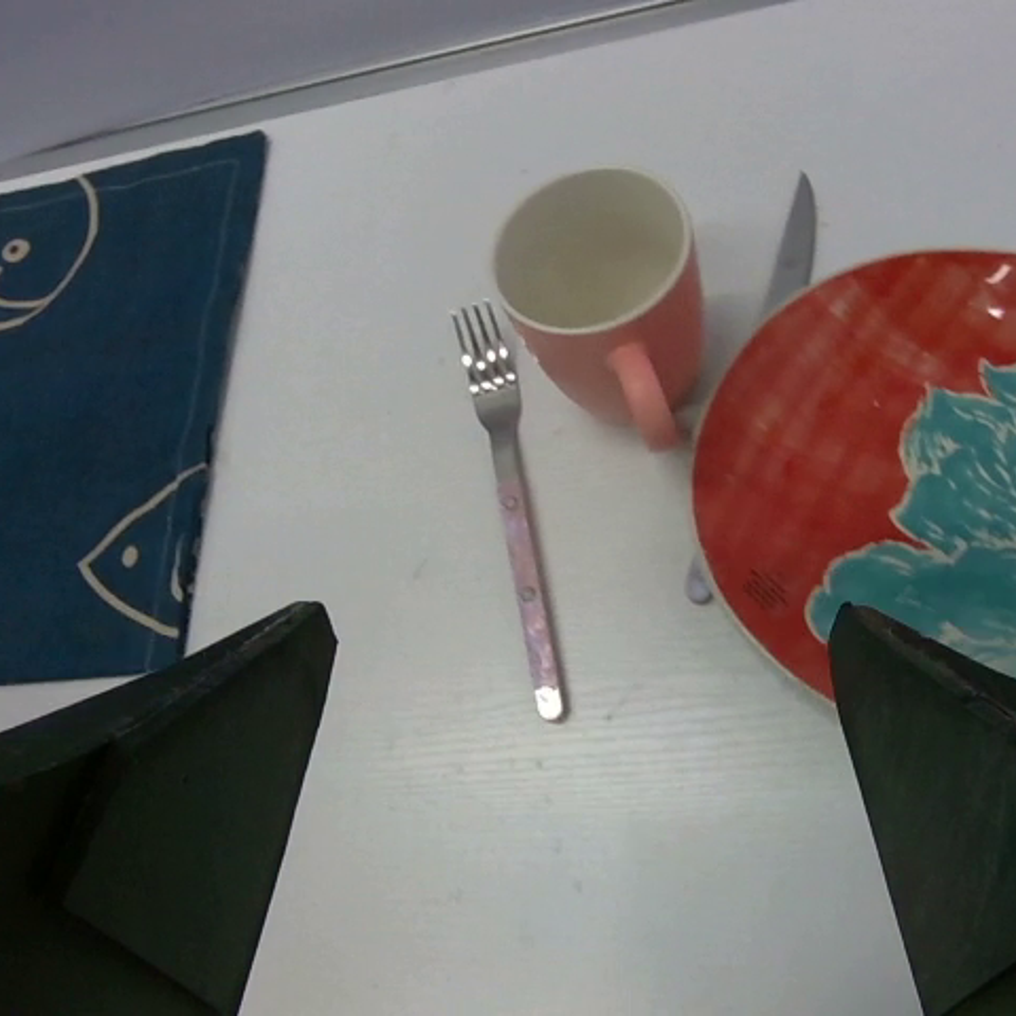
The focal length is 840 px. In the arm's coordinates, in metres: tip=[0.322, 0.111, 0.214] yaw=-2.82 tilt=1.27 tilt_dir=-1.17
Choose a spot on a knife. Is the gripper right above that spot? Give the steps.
Knife: pixel (790, 244)
Where the gripper would land: (718, 756)
Error right in the picture ~ 0.052 m
Error up in the picture ~ 0.246 m
Picture right, in the arm's axes = (cos(yaw), sin(yaw)) = (cos(-2.82), sin(-2.82)) = (-0.949, -0.316)
Picture up, in the arm's axes = (-sin(yaw), cos(yaw)) = (0.316, -0.949)
Move = error right * picture right + error up * picture up = 0.052 * (-0.949, -0.316) + 0.246 * (0.316, -0.949) = (0.028, -0.250) m
New position = tip + move = (0.322, 0.111) + (0.028, -0.250) = (0.350, -0.139) m
Distance to move = sqrt(0.028**2 + (-0.250)**2) = 0.252 m
Lined up (within 0.02 m)? 0.252 >= 0.02, so no
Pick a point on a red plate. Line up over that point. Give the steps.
Red plate: pixel (900, 445)
Where the gripper would land: (718, 756)
Error right in the picture ~ 0.087 m
Error up in the picture ~ 0.125 m
Picture right, in the arm's axes = (cos(yaw), sin(yaw)) = (cos(-2.82), sin(-2.82)) = (-0.949, -0.316)
Picture up, in the arm's axes = (-sin(yaw), cos(yaw)) = (0.316, -0.949)
Move = error right * picture right + error up * picture up = 0.087 * (-0.949, -0.316) + 0.125 * (0.316, -0.949) = (-0.043, -0.146) m
New position = tip + move = (0.322, 0.111) + (-0.043, -0.146) = (0.279, -0.035) m
Distance to move = sqrt((-0.043)**2 + (-0.146)**2) = 0.152 m
Already lined up (within 0.02 m)? 0.152 >= 0.02, so no
